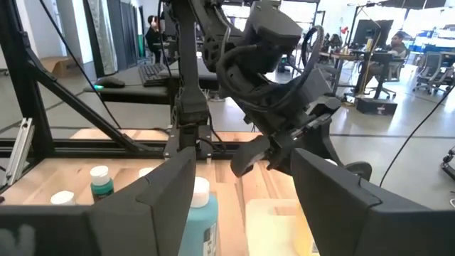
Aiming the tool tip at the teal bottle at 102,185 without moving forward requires 0.212 metres left and 0.162 metres down.
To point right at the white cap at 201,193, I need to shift 0.037 metres left and 0.096 metres down.
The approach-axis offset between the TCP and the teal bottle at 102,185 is 0.221 metres.
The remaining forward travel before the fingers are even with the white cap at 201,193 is 0.112 metres.
